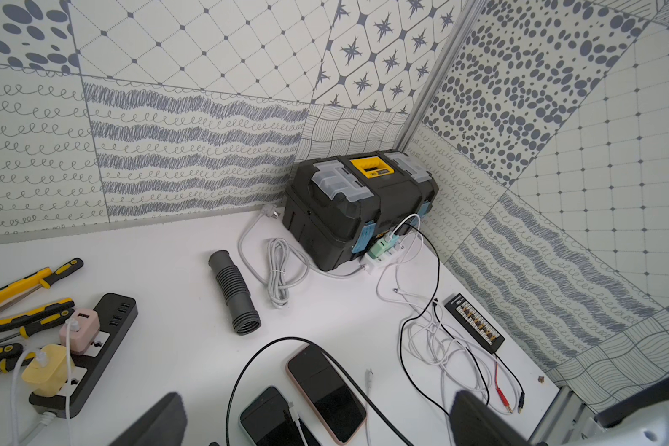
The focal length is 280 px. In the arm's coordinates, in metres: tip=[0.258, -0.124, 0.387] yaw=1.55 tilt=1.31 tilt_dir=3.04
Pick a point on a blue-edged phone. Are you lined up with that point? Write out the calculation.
Blue-edged phone: at (270, 433)
Spot straight below the gripper: below the image
Error right in the image ≈ 0.043 m
Error up in the image ≈ 0.095 m
Image right, in the arm's axes = (cos(yaw), sin(yaw)) = (cos(1.55), sin(1.55)) = (0.021, 1.000)
Image up, in the arm's axes = (-sin(yaw), cos(yaw)) = (-1.000, 0.021)
Move = error right * image right + error up * image up = 0.043 * (0.021, 1.000) + 0.095 * (-1.000, 0.021) = (-0.094, 0.045) m
Goal = tip + move = (0.258, -0.124) + (-0.094, 0.045) = (0.164, -0.079) m
Distance to move = sqrt((-0.094)^2 + 0.045^2) = 0.104 m
Lined up (within 0.02 m)? 0.104 >= 0.02, so no
